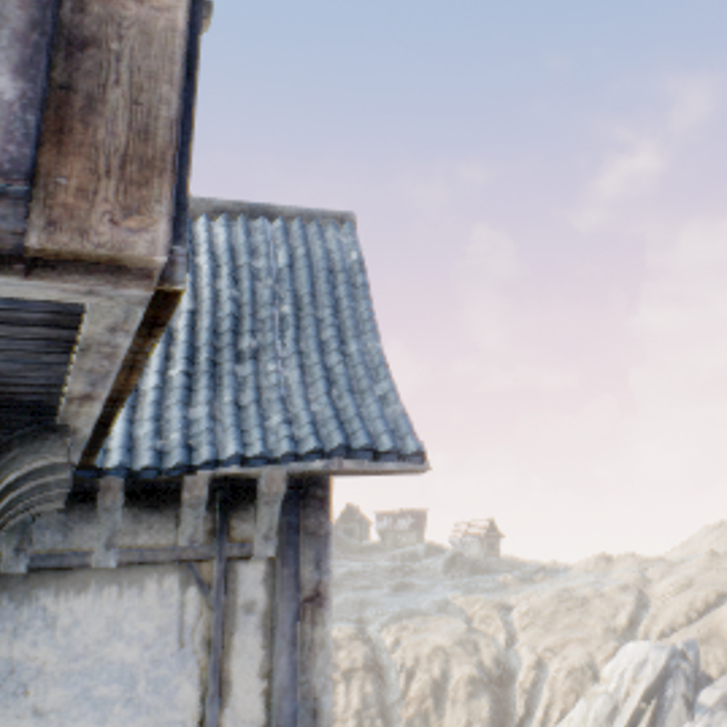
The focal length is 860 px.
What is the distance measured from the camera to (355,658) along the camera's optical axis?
62182mm

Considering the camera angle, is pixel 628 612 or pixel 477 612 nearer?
pixel 628 612

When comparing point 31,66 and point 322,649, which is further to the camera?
point 322,649

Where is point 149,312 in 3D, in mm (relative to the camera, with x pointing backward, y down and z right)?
(-2946, -192, -653)

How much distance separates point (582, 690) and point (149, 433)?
5229 centimetres

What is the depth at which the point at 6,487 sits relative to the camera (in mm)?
4593

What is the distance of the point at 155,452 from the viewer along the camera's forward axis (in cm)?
622

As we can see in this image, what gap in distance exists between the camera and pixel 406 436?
21.9 ft

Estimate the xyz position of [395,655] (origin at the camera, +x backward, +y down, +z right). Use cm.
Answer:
(-6353, 1936, 293)

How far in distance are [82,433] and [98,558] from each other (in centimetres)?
208

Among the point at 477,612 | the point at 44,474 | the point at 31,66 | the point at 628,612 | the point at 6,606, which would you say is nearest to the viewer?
the point at 31,66

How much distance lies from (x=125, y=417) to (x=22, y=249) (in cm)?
422

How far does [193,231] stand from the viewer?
29.4 feet

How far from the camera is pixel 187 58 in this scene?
2926 mm

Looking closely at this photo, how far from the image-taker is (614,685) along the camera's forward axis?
145ft

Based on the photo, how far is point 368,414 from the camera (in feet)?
22.8

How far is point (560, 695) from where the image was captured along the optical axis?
53.3 meters

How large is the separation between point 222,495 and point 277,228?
11.5ft

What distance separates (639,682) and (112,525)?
138 feet

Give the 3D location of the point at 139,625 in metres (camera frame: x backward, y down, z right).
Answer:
(-6.31, 1.62, -1.36)

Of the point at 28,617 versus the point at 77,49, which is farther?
the point at 28,617

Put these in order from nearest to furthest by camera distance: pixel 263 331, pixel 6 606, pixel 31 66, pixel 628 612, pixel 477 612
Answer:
pixel 31 66
pixel 6 606
pixel 263 331
pixel 628 612
pixel 477 612

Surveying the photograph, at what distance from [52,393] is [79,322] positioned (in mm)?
991
